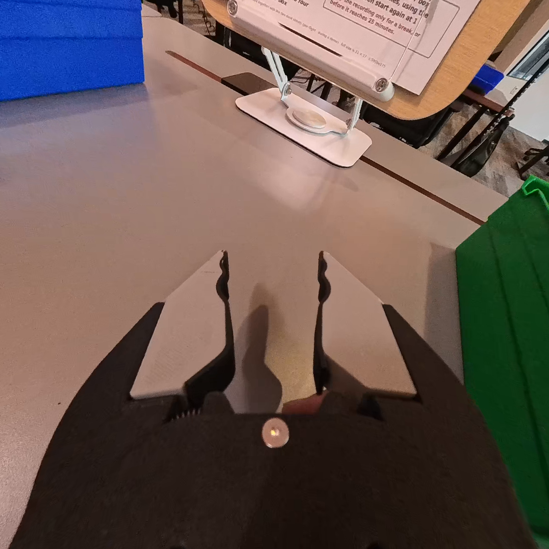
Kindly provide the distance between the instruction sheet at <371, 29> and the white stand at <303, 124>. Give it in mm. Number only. 157
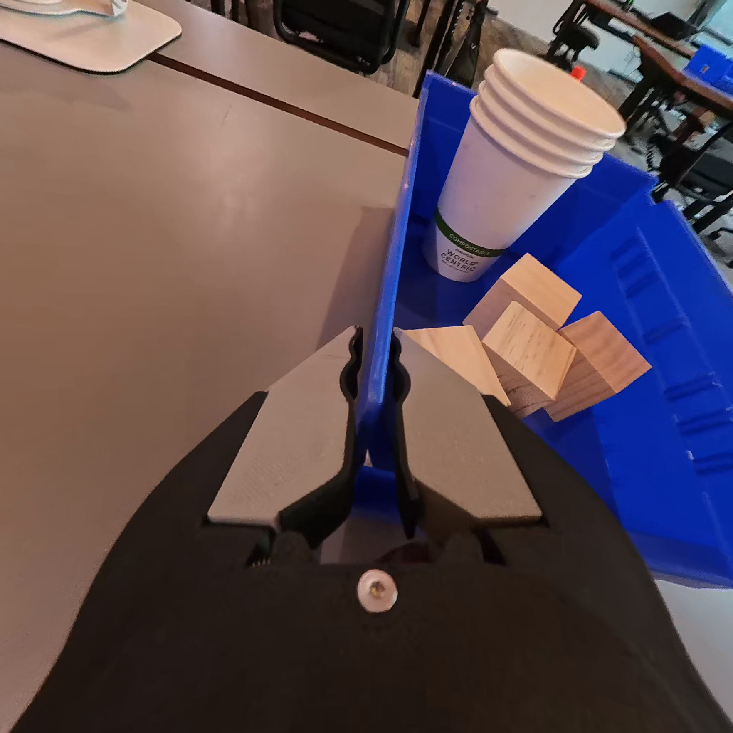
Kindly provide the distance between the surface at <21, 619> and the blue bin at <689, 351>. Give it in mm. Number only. 358
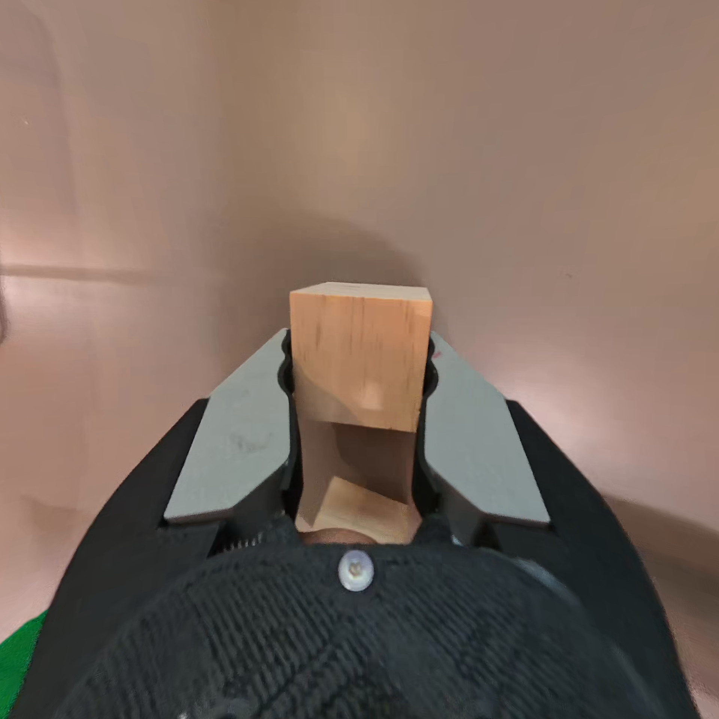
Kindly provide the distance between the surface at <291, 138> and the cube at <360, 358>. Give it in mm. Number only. 112
